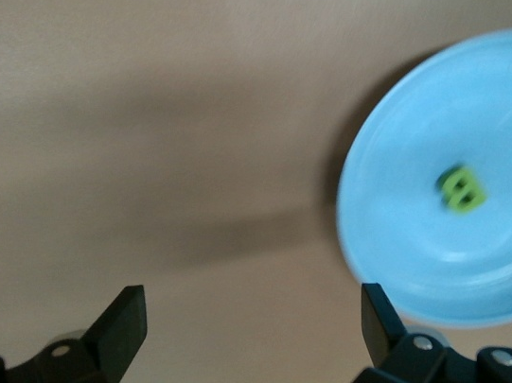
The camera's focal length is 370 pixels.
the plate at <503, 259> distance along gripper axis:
10 cm
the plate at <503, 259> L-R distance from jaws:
18 cm to the right
